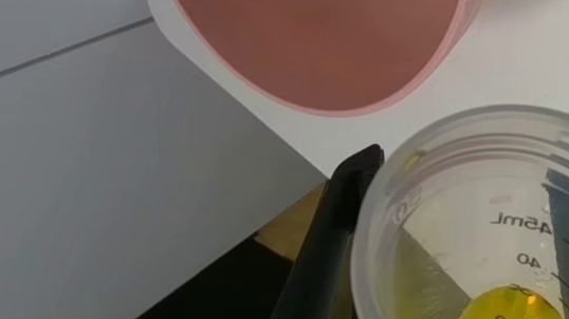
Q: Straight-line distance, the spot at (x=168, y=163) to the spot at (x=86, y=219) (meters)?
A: 0.080m
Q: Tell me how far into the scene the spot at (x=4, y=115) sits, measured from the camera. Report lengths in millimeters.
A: 419mm
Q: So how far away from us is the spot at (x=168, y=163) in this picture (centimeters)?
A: 59.8cm
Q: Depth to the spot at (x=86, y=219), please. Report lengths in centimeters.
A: 55.8cm
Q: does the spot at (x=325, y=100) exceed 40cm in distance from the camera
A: nope
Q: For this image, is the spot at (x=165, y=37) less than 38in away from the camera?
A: yep
